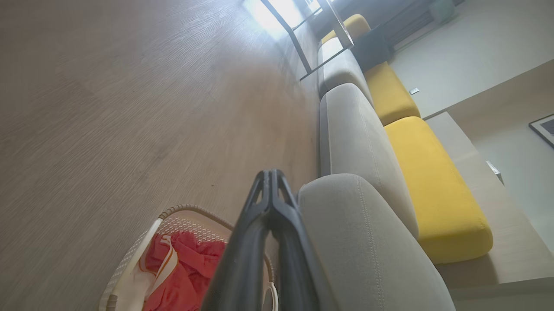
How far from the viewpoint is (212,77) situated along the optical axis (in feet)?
2.899

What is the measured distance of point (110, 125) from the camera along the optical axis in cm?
49.3

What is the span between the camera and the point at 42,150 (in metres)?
0.375

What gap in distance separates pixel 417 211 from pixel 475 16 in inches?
123.51

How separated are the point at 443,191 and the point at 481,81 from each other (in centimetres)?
163.7

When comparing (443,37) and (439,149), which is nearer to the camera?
(439,149)

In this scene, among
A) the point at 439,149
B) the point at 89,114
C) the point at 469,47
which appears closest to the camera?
the point at 89,114

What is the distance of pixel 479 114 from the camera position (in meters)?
2.314

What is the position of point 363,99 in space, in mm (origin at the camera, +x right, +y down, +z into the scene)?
(673, -380, 1615)

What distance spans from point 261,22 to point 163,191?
1543mm

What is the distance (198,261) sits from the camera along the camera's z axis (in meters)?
0.430

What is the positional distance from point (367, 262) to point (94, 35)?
3.048 feet

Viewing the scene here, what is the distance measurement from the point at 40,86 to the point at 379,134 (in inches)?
56.95

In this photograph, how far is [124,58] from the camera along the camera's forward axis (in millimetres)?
601

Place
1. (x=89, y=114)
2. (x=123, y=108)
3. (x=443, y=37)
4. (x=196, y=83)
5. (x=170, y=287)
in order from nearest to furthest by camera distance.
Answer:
(x=170, y=287) < (x=89, y=114) < (x=123, y=108) < (x=196, y=83) < (x=443, y=37)

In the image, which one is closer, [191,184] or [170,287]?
[170,287]

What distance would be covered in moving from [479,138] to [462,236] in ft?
5.597

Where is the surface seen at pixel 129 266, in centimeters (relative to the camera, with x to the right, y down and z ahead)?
(-20.0, 16.2, 28.0)

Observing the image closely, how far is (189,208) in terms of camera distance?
0.406 metres

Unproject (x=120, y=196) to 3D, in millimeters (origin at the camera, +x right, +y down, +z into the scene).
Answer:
(-336, 104, 447)

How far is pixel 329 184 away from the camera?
725mm

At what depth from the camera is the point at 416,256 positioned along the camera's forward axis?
63.4 centimetres

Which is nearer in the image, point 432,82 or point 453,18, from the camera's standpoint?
point 432,82
